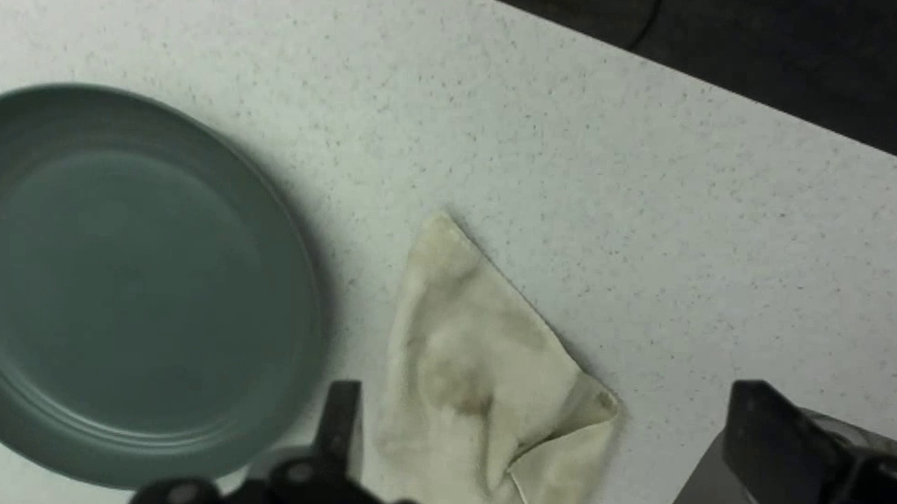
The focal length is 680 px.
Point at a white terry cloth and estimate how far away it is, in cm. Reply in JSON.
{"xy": [495, 424], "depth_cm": 40.5}
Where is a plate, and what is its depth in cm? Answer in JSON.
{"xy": [102, 272], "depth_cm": 41.5}
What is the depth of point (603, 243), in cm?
39.0
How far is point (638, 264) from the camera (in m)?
0.393
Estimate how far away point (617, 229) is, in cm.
38.7
